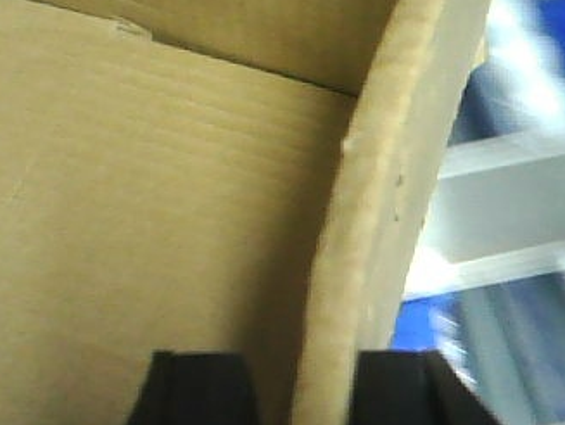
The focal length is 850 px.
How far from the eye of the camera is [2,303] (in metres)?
0.30

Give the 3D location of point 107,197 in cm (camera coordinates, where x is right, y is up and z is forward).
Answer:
(-6.5, 0.5, 31.8)

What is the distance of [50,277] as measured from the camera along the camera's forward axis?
11.96 inches

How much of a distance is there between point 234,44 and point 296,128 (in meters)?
0.04

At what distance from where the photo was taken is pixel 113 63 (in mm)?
346

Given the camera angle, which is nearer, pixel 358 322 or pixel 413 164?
pixel 358 322

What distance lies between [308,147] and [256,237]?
4.3 centimetres

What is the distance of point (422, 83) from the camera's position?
0.12 meters

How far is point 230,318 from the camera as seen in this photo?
0.29m

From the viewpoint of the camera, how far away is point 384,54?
11.5cm

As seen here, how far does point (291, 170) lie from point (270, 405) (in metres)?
0.10

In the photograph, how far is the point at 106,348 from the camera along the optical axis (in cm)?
28.9

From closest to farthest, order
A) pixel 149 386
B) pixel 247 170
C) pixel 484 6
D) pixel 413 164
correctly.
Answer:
pixel 149 386, pixel 413 164, pixel 484 6, pixel 247 170

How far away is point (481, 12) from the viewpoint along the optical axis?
0.753 ft

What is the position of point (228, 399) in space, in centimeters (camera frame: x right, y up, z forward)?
(-0.6, -2.1, 9.7)

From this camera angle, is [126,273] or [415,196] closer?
[415,196]

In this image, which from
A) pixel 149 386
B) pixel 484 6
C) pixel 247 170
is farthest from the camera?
pixel 247 170

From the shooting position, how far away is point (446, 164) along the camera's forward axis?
0.35 m

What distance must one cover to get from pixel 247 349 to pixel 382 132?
0.18 meters

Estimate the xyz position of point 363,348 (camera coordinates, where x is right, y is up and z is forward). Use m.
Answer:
(0.010, -0.017, 0.106)

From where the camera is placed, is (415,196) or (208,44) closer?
(415,196)

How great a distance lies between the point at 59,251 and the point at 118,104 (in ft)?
0.21
